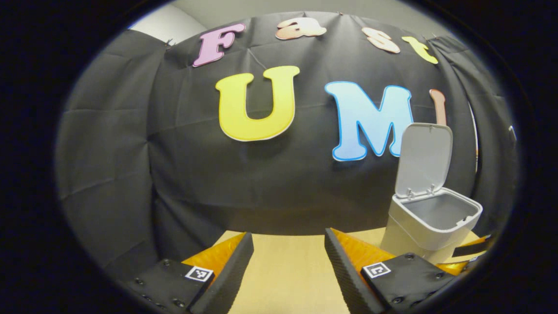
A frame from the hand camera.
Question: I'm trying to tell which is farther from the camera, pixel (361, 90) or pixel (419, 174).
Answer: Of pixel (361, 90) and pixel (419, 174), the more remote from the camera is pixel (361, 90).

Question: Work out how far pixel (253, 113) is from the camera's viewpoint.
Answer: The range from the camera to pixel (253, 113) is 607 mm.

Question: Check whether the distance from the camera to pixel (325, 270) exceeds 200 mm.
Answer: yep

